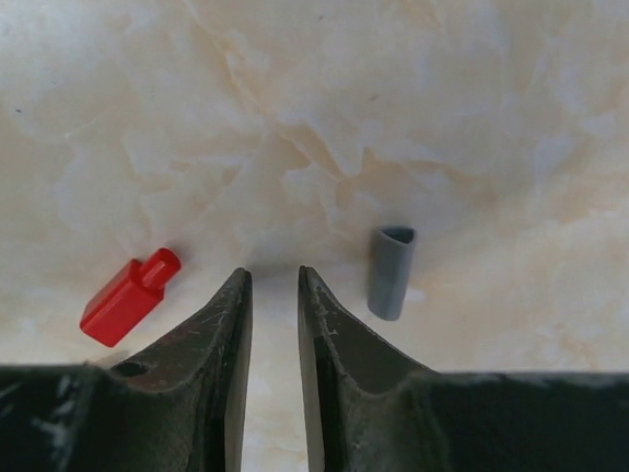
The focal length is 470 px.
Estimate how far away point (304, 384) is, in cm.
16.3
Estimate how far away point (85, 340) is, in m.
0.155
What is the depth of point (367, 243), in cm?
15.6
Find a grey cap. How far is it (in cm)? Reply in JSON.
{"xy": [392, 237], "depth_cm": 15.6}
